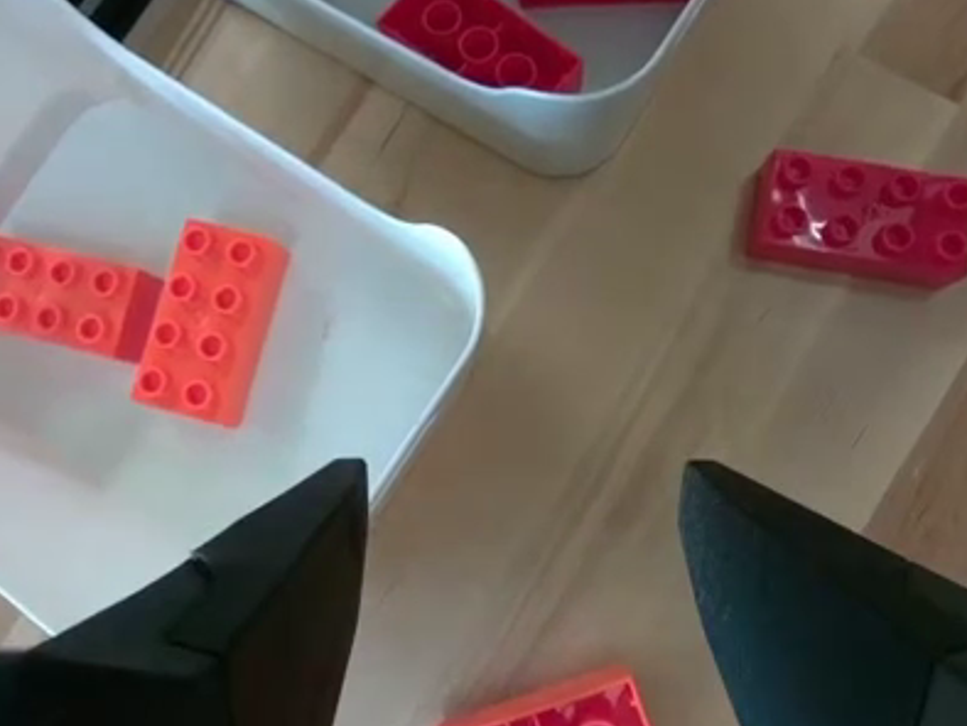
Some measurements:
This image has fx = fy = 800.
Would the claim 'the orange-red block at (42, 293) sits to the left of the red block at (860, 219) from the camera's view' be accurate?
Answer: Yes
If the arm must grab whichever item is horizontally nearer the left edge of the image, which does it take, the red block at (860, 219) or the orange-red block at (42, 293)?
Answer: The orange-red block
